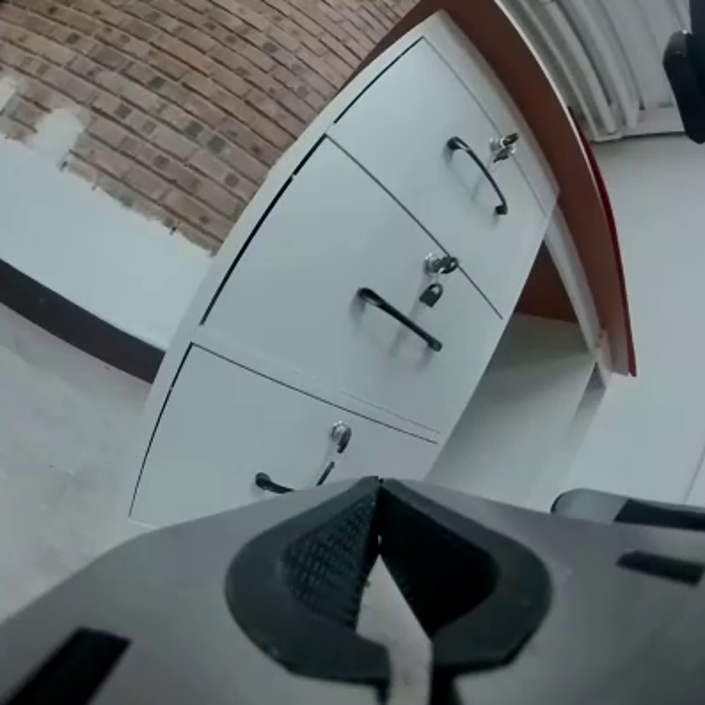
What is the depth value of the drawer near [334, 235]? In inches, please. Roughly is fine.
=> The drawer near [334, 235] sits about 8 inches away.
Before I do anything, I need to know how wide the drawer near [334, 235] is. In inches, please. Roughly is fine.
=> It's about 7 inches across.
